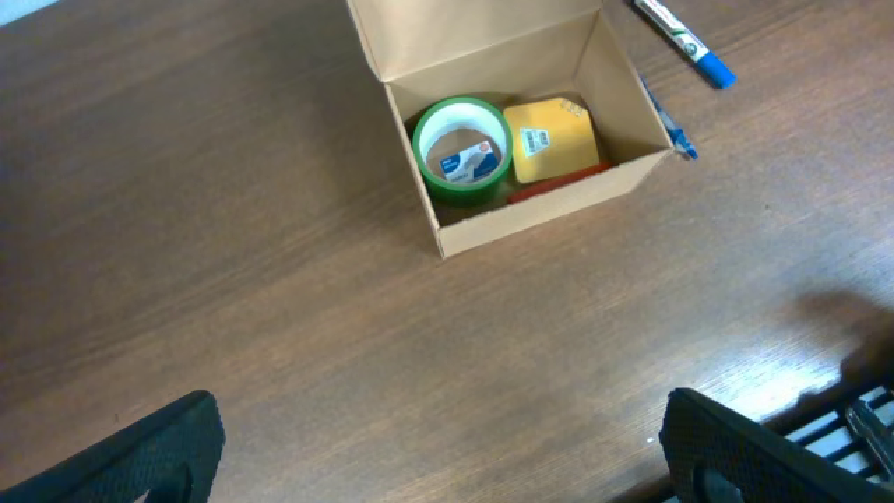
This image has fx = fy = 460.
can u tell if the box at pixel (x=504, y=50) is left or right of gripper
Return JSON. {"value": "right"}
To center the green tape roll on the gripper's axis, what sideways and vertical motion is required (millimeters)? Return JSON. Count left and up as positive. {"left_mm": -5, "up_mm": 2}
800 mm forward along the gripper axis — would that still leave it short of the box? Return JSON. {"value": false}
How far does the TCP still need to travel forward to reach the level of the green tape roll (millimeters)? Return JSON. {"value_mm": 367}
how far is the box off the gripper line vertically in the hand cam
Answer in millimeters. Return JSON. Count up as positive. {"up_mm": 57}
